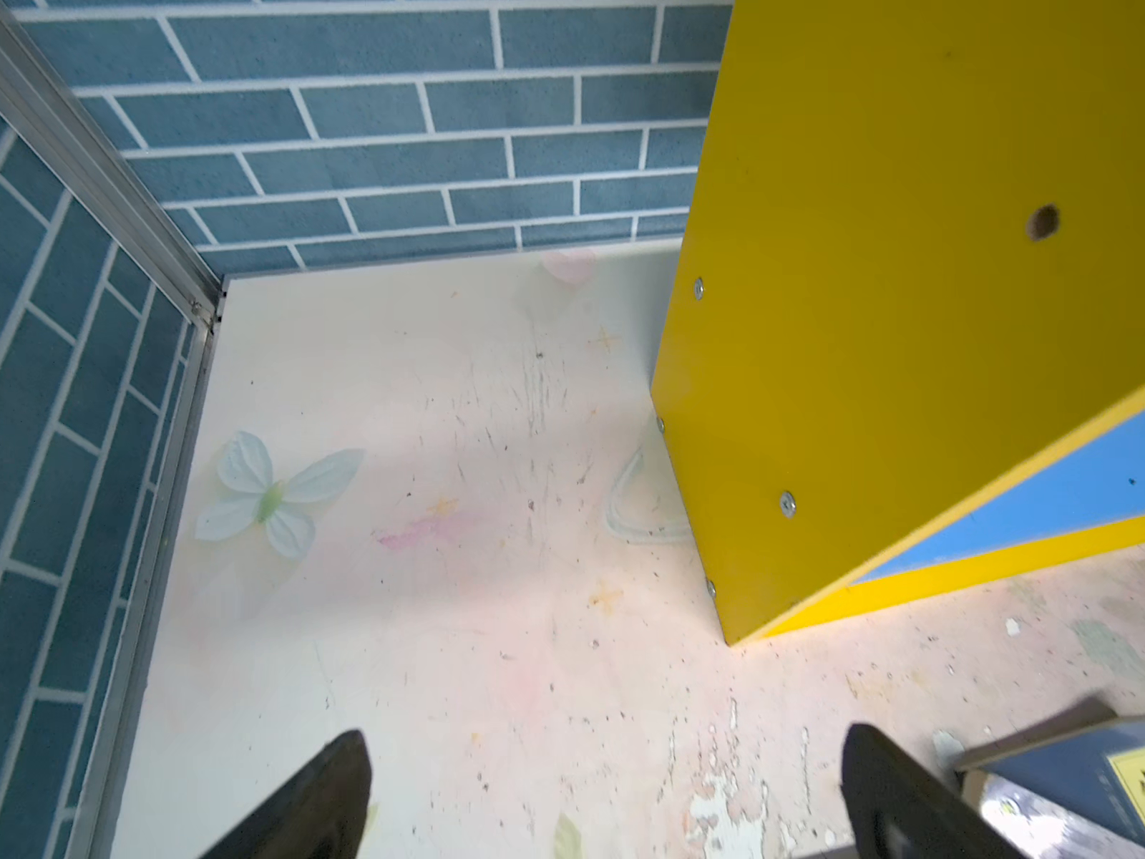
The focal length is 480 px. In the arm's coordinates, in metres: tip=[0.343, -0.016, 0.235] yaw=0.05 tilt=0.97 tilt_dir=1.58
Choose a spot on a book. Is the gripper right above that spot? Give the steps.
Book: pixel (1111, 771)
Spot straight below the gripper: (576, 752)
Offset right in the image ≈ 0.325 m
Offset up in the image ≈ -0.014 m
Image right, in the arm's axes = (cos(yaw), sin(yaw)) = (cos(0.05), sin(0.05)) = (0.999, 0.050)
Image up, in the arm's axes = (-sin(yaw), cos(yaw)) = (-0.050, 0.999)
Move = offset right * image right + offset up * image up = 0.325 * (0.999, 0.050) + (-0.014) * (-0.050, 0.999) = (0.325, 0.002) m
New position = tip + move = (0.343, -0.016) + (0.325, 0.002) = (0.668, -0.014) m
Length of the move = sqrt(0.325^2 + 0.002^2) = 0.325 m
Lined up (within 0.02 m)? 0.325 >= 0.02, so no
